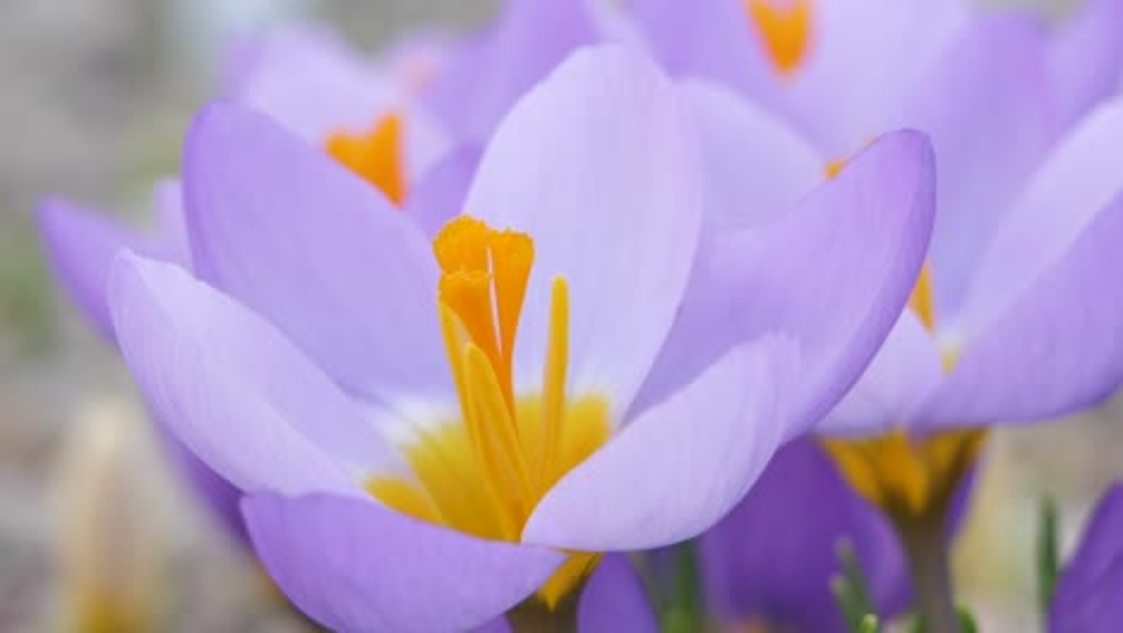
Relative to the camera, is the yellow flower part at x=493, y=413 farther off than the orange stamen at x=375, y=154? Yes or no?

No.

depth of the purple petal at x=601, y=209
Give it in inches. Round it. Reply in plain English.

The distance between the lens and the purple petal at x=601, y=209 is 9 inches.

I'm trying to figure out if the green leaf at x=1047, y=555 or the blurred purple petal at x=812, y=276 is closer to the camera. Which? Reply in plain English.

Between the green leaf at x=1047, y=555 and the blurred purple petal at x=812, y=276, the one closer to the camera is the blurred purple petal.

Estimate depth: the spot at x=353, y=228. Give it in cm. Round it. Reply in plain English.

Along the camera's viewing axis, the spot at x=353, y=228 is 22 centimeters out.

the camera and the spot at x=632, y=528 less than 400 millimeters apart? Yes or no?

Yes.

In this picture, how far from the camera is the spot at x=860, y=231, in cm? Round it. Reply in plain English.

Seen from the camera, the spot at x=860, y=231 lies at a depth of 20 centimeters.

